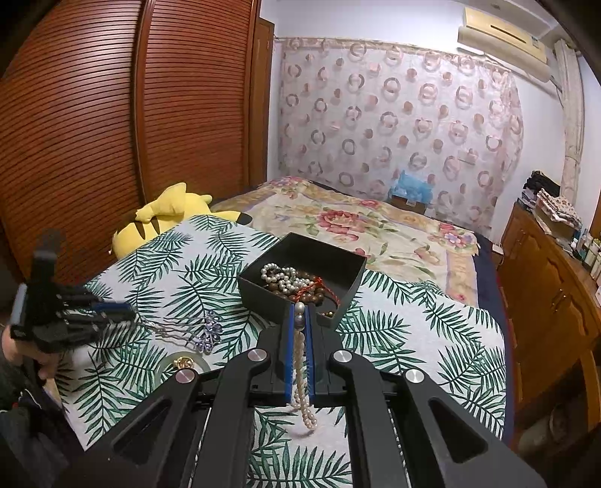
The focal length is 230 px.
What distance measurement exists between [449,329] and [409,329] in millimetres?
69

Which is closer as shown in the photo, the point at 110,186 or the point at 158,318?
the point at 158,318

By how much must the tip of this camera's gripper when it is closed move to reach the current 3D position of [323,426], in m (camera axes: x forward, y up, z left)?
(0.052, -0.135, -0.022)

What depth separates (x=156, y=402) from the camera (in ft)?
0.150

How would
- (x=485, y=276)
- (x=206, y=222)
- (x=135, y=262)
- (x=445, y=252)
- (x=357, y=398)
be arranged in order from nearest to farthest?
(x=357, y=398), (x=135, y=262), (x=206, y=222), (x=485, y=276), (x=445, y=252)

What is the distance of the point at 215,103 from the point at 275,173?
148.8cm

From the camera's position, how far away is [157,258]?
385mm

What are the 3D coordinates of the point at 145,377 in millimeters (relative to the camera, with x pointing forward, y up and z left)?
(201, -147, 183)

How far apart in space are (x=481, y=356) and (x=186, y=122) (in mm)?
1304

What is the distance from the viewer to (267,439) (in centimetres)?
16.8

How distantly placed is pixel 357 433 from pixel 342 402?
0.069ft

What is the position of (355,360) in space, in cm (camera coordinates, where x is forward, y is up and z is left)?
(7.0, -3.5, -1.9)

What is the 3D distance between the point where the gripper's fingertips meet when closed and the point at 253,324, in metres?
0.178

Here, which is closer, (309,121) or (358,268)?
(358,268)

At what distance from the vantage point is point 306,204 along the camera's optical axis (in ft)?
4.416

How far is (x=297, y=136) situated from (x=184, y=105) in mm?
1466

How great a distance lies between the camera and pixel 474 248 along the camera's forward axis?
40.24 inches

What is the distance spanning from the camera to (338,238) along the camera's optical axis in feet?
3.401

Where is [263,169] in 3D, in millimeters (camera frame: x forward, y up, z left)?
(2408, 925, 394)

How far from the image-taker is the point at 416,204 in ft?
5.594

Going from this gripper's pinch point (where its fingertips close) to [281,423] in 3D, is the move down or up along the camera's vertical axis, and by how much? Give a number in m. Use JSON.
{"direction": "down", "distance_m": 0.131}

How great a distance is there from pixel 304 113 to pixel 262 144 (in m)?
0.566

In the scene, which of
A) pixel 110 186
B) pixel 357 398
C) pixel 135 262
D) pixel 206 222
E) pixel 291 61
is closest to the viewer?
pixel 357 398

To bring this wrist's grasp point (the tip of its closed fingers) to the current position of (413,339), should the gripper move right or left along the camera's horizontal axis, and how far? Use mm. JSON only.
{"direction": "right", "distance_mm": 152}

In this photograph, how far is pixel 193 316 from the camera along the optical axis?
0.288 meters

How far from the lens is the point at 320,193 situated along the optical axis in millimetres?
1457

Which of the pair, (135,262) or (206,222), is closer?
(135,262)
